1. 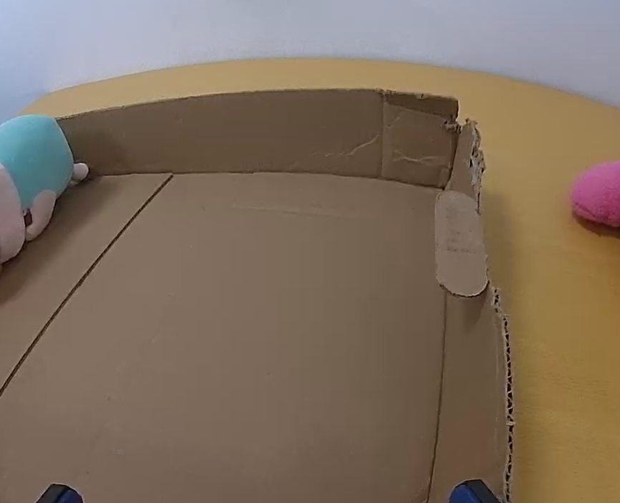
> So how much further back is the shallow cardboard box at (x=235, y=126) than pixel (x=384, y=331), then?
approximately 5.5 inches
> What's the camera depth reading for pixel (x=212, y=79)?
approximately 28.4 inches
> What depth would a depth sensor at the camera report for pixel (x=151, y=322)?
approximately 10.1 inches
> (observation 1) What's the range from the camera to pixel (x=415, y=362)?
approximately 8.9 inches
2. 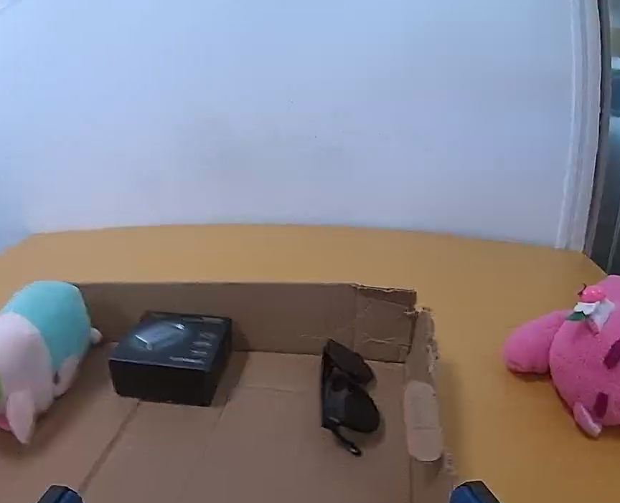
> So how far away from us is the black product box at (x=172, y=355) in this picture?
approximately 15.0 inches
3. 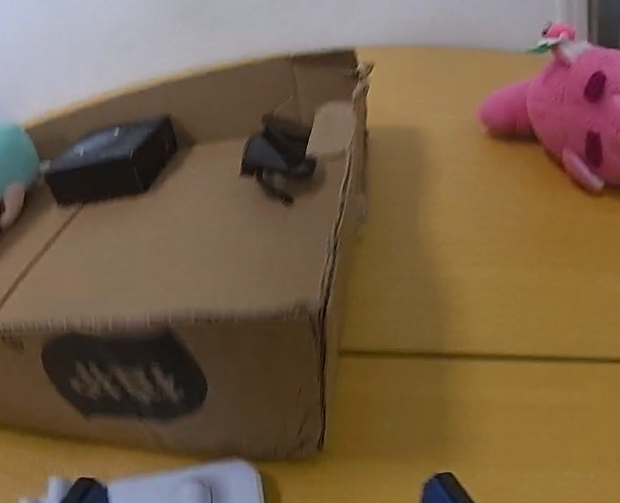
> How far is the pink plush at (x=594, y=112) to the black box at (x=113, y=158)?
approximately 15.2 inches
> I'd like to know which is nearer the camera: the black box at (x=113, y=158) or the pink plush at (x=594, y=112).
the pink plush
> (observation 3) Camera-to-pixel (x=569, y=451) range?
approximately 5.8 inches
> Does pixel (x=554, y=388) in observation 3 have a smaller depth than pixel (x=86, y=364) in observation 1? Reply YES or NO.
YES
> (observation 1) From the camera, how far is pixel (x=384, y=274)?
approximately 11.1 inches
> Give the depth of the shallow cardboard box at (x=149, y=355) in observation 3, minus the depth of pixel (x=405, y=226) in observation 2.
-32.1 inches
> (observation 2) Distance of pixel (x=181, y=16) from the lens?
approximately 32.2 inches
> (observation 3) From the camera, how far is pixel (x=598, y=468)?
approximately 5.4 inches
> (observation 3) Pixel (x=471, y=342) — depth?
approximately 7.9 inches
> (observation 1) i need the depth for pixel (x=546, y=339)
approximately 9.6 inches
